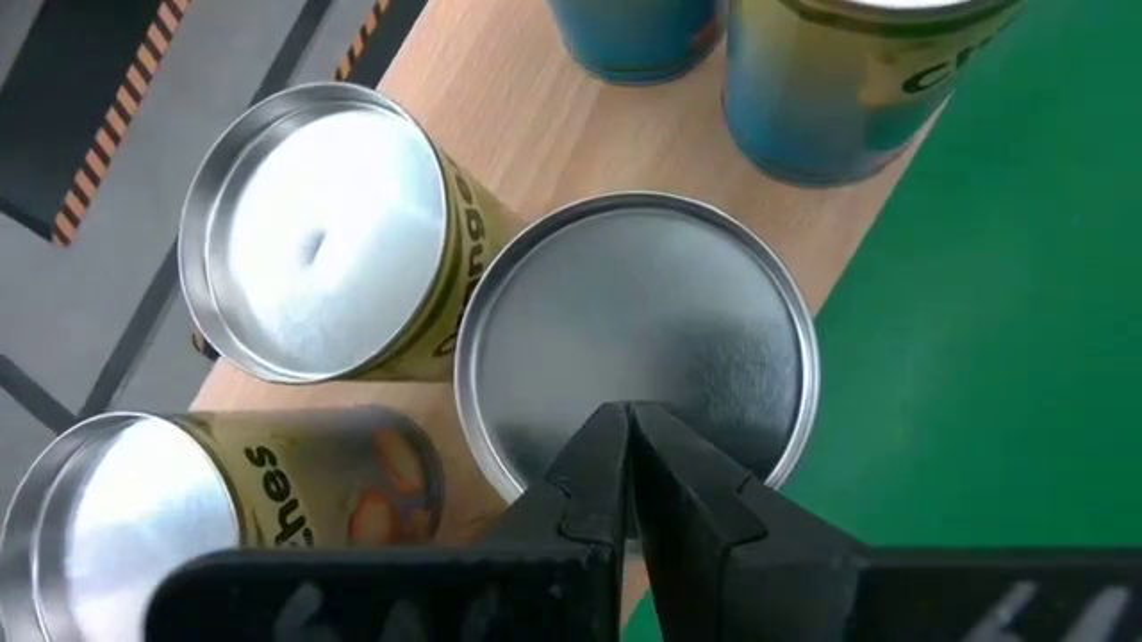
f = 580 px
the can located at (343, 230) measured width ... 69 millimetres.
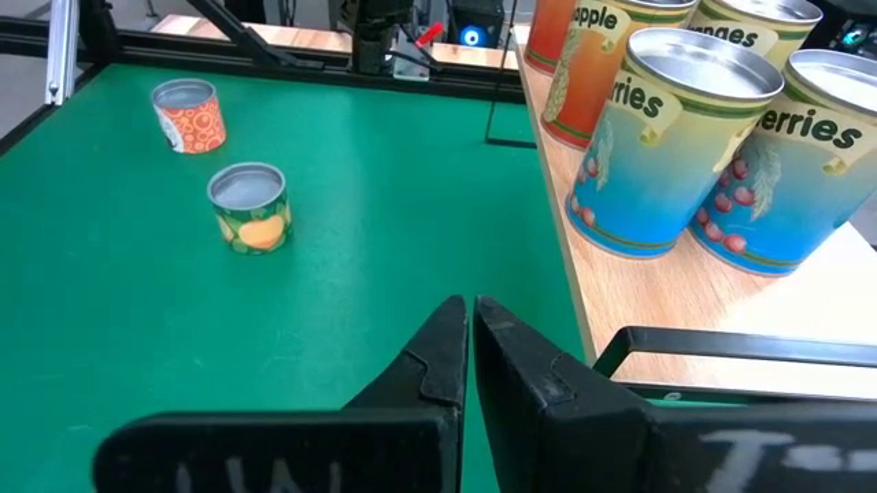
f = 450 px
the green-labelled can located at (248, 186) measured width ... 59 millimetres.
